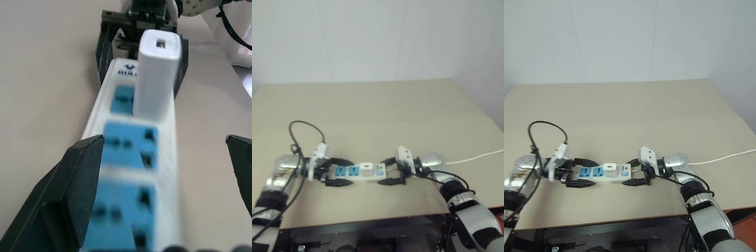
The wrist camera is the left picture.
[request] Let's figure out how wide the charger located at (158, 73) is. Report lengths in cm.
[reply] I'd estimate 2 centimetres.
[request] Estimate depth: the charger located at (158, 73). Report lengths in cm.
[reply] 11 centimetres or so.
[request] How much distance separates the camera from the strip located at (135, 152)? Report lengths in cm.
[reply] About 12 centimetres from the camera.
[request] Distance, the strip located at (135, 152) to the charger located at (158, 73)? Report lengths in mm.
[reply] It comes to 46 millimetres.
